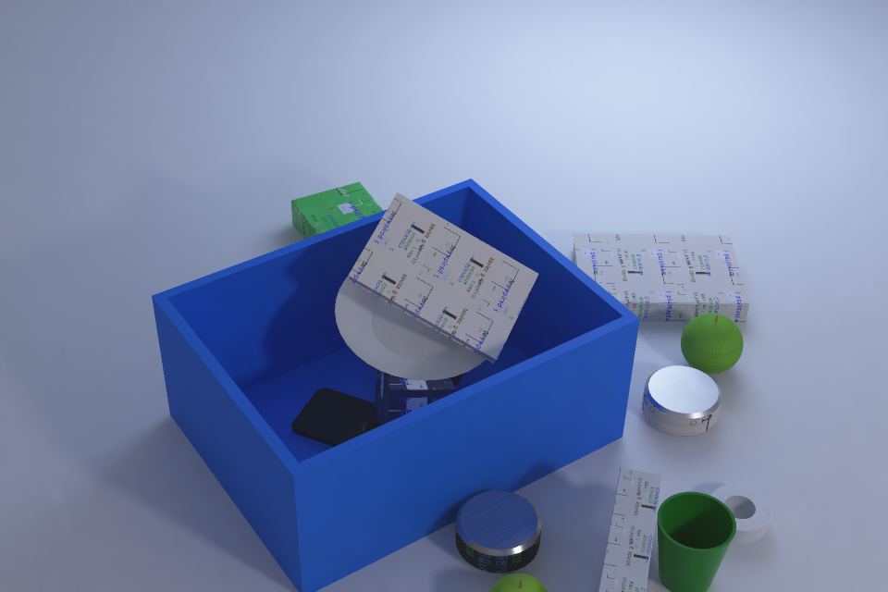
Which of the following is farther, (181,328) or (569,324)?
(569,324)

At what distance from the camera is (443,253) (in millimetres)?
1389

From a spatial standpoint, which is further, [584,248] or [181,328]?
[584,248]

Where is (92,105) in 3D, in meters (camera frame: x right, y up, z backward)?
(-0.524, 0.283, -1.965)

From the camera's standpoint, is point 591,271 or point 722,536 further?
point 591,271

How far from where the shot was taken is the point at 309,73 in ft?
6.731

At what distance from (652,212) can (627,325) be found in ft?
1.566

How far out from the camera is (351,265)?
1.480 meters

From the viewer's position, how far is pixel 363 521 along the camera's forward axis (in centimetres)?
125.9

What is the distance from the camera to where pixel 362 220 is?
1463mm

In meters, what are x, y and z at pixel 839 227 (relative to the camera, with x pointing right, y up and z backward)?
(0.528, 0.092, -1.761)

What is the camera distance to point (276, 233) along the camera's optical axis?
5.663 ft

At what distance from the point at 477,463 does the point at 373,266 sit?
22.8 centimetres

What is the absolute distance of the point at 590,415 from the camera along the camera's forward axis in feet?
4.549

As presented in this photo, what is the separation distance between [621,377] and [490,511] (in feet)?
0.661

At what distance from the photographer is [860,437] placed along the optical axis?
4.771 feet

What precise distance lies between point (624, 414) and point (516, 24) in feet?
3.158
